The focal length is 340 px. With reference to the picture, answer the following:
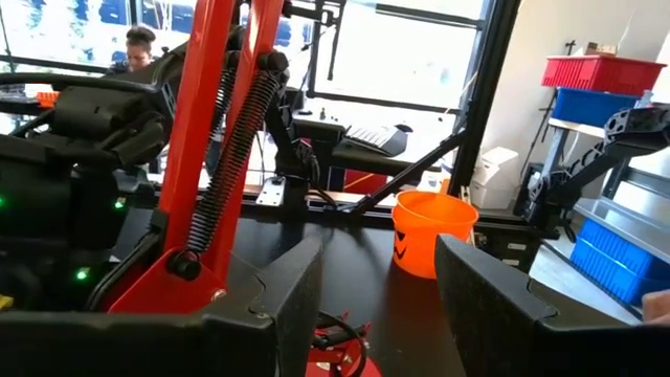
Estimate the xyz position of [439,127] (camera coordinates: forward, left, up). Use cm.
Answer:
(337.1, -100.6, 64.4)

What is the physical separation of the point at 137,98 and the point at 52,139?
0.065 meters

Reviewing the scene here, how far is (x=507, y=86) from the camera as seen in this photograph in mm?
2975

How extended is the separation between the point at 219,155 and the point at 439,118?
11.243ft

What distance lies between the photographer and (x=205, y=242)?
0.132 m

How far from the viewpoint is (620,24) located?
111.68 inches

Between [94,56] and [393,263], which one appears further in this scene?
[94,56]

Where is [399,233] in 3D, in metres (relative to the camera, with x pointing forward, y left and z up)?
(0.588, -0.106, -0.071)

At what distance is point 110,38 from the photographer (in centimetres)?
292.5

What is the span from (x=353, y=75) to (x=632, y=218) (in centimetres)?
241.4

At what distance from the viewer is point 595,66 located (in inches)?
78.21

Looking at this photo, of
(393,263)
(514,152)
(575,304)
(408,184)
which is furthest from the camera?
(514,152)

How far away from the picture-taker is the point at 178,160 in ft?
0.415

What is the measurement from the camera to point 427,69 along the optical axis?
3169 mm

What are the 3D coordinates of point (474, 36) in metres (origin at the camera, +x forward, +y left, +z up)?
(3.129, -1.270, 1.448)

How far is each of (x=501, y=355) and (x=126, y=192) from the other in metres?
0.285

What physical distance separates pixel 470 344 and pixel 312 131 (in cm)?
103.7

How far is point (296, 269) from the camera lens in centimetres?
7.8

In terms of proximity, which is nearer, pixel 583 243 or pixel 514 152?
pixel 583 243

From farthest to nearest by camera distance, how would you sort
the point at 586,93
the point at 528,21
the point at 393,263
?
the point at 528,21
the point at 586,93
the point at 393,263

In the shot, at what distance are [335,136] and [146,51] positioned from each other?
217.2 centimetres

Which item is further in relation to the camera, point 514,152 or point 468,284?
point 514,152

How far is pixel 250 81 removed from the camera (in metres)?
0.145
